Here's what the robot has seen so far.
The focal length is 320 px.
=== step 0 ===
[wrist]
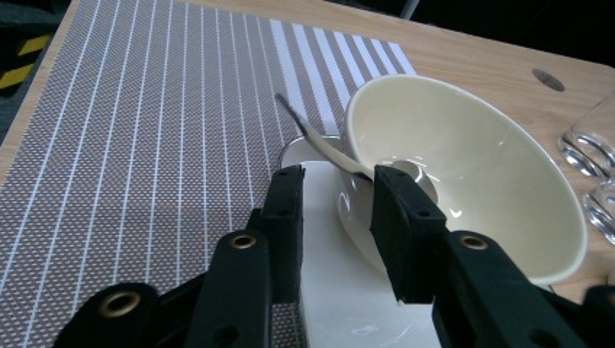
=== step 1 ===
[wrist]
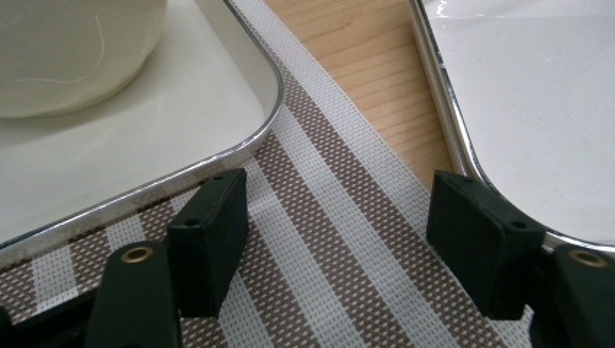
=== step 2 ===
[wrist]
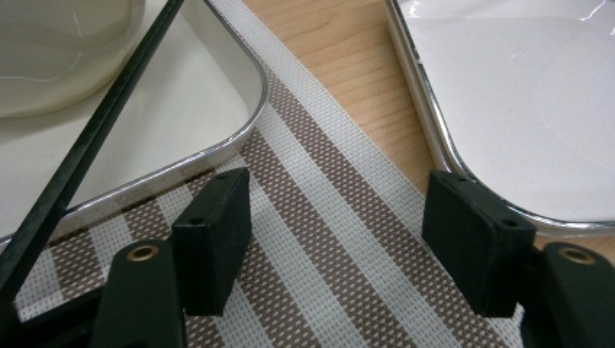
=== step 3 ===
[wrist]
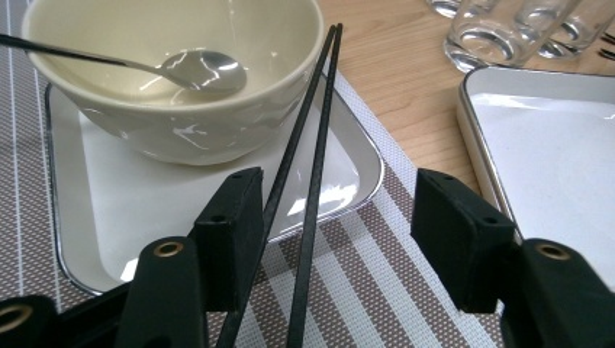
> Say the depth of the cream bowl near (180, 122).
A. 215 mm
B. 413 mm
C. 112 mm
C
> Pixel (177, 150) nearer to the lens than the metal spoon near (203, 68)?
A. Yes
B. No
A
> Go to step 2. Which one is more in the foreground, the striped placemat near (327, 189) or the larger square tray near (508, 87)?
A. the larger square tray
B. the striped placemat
B
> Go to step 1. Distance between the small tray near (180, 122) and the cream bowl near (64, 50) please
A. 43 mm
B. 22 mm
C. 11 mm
A
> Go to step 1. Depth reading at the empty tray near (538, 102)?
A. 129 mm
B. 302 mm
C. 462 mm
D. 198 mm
A
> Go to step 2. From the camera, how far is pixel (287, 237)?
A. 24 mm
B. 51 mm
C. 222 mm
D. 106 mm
D
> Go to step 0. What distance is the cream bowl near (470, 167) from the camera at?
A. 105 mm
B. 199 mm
B
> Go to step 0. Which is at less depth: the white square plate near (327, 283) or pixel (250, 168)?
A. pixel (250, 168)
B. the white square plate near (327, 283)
B
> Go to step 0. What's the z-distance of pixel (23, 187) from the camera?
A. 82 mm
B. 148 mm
B
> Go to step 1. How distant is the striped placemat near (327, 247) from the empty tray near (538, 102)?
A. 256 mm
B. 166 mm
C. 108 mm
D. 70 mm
C
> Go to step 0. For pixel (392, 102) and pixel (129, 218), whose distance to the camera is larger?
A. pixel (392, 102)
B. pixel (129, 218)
A
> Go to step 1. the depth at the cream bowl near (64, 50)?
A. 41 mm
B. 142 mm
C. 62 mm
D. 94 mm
D
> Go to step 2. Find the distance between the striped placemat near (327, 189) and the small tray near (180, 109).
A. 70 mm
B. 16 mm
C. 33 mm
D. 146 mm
A
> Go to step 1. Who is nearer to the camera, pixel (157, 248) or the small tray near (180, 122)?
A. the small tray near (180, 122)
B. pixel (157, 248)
B
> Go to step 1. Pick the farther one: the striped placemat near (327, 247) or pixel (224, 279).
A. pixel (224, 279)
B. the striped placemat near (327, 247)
B
